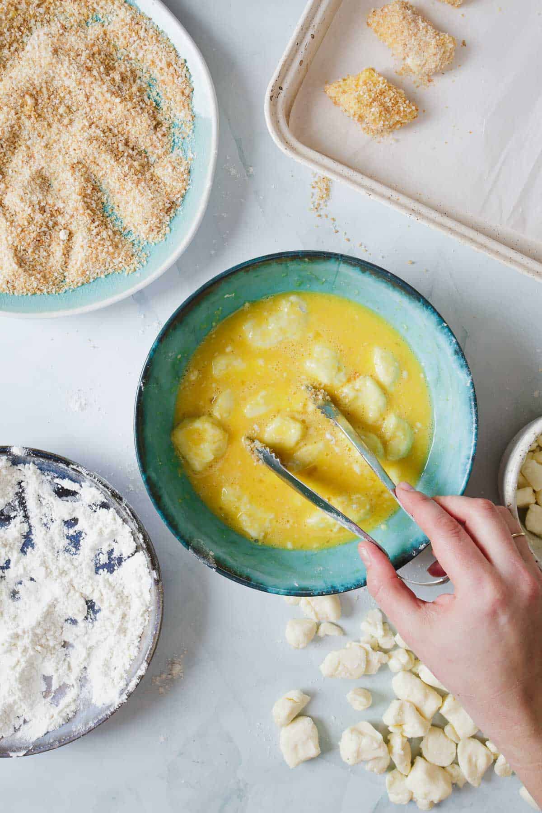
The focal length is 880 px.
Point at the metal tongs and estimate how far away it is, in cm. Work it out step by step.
Position in the image: (316, 497)
Endpoints: (308, 387), (430, 585)
Size in pixels = √((430 − 308)² + (585 − 387)²) = 233 px
True size ≈ 13.2 cm
Distance from the camera = focal length × true size ÷ size in pixels = 880 × 13.2 ÷ 233 = 49.9 cm
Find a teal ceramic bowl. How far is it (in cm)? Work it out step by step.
Position in the image: (222, 305)
Endpoints: (179, 539), (420, 295)
Size in pixels = √((420 − 179)² + (539 − 295)²) = 343 px
True size ≈ 19.7 cm
Distance from the camera = focal length × true size ÷ size in pixels = 880 × 19.7 ÷ 343 = 50.5 cm
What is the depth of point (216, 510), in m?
0.523
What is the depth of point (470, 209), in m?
0.534
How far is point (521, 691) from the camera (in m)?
0.450
